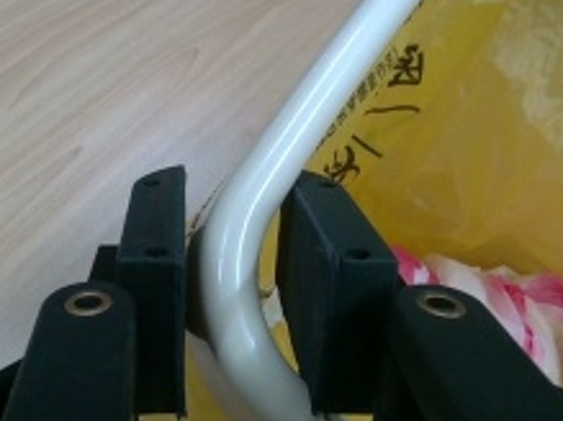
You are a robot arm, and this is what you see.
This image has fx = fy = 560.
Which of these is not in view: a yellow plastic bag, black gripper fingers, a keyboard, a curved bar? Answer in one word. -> Keyboard
Depth-wise, how much farther is the surface at x=60, y=96 than the surface at x=47, y=270? Report lengths in inches. Digits only. -> 1.9
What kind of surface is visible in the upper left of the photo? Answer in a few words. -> A light wood-grain surface
The white tube at pixel x=242, y=250 — depth? Report lengths in inches. Digits only. -> 3.7
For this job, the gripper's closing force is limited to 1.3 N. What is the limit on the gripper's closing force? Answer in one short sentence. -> The closing force is limited to 1.3 N.
Does the surface at x=440, y=116 sit beyond the 10 in mark from the camera? -> Nope.
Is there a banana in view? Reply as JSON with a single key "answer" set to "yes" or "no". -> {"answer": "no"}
